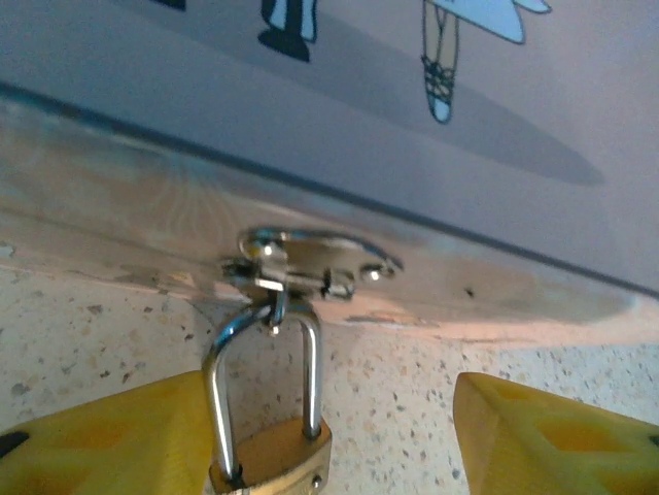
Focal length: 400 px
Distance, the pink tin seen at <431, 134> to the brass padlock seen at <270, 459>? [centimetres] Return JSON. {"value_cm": 8.1}
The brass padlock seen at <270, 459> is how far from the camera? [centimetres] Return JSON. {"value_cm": 9.4}
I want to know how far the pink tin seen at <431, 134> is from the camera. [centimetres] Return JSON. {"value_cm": 5.5}
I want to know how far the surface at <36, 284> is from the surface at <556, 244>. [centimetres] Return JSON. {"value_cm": 11.8}
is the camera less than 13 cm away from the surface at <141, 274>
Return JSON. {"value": true}
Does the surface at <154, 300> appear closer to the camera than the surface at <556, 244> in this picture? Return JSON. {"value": false}
